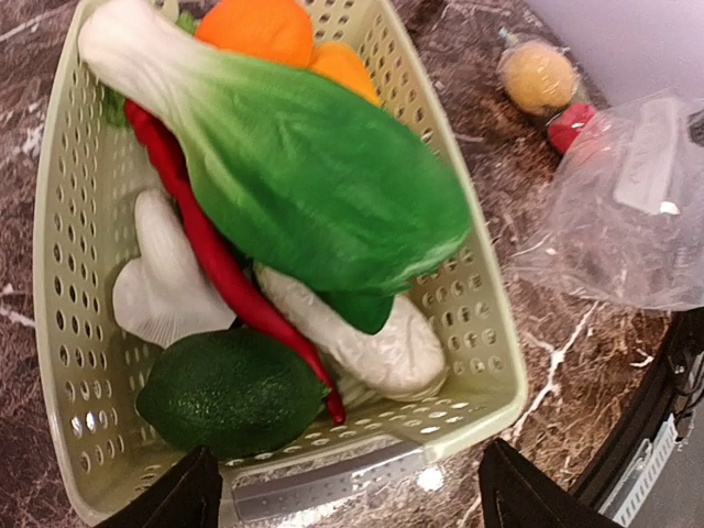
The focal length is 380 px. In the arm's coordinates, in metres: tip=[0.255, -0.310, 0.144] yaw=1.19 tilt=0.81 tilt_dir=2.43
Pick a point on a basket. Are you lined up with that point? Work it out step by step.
Basket: pixel (94, 165)
Going straight down, the gripper lands at: (297, 435)
Gap right in the image: about -0.130 m
Gap up in the image: about 0.144 m
Image right, in the arm's axes = (cos(yaw), sin(yaw)) = (cos(1.19), sin(1.19)) = (0.372, 0.928)
Image up, in the arm's axes = (-sin(yaw), cos(yaw)) = (-0.928, 0.372)
Move = gap right * image right + gap up * image up = -0.130 * (0.372, 0.928) + 0.144 * (-0.928, 0.372) = (-0.182, -0.067) m
Target = tip + move = (0.255, -0.310) + (-0.182, -0.067) = (0.073, -0.377) m
Length of the move = sqrt((-0.182)^2 + (-0.067)^2) = 0.194 m
Lined up (within 0.02 m)? 0.194 >= 0.02, so no
